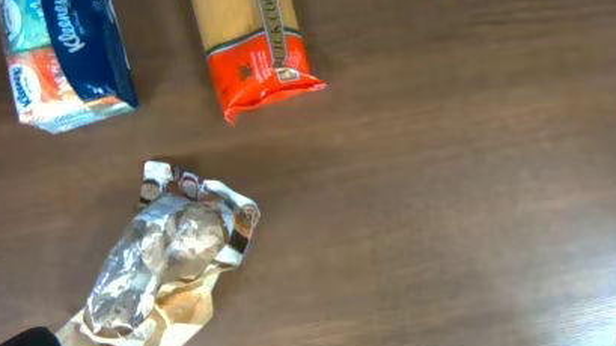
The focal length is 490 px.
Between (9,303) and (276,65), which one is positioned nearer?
(276,65)

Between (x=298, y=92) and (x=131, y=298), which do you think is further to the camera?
(x=298, y=92)

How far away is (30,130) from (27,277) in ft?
0.406

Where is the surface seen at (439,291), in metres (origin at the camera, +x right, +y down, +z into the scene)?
(0.115, 0.103, 0.416)

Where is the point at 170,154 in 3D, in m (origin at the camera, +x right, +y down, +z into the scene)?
(-0.116, -0.016, 0.438)

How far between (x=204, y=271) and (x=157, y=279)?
0.034m

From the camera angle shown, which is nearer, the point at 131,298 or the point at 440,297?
the point at 131,298

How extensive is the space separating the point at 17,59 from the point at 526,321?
1.511ft

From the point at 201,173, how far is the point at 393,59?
0.647ft

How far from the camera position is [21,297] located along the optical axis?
1.414 ft

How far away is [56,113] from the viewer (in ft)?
1.287

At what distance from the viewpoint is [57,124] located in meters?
0.414

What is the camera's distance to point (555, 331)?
0.408 metres

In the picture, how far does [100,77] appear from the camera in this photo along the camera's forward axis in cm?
39.0

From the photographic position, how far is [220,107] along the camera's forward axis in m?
0.440

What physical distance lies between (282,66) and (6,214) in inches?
10.30

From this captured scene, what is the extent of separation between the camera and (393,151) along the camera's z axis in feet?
1.409

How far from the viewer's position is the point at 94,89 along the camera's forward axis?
0.387 meters

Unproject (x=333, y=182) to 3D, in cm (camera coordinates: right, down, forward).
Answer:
(2.4, 0.9, 42.9)

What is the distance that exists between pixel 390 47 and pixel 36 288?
1.194 ft

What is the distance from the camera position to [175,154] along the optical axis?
0.438 meters
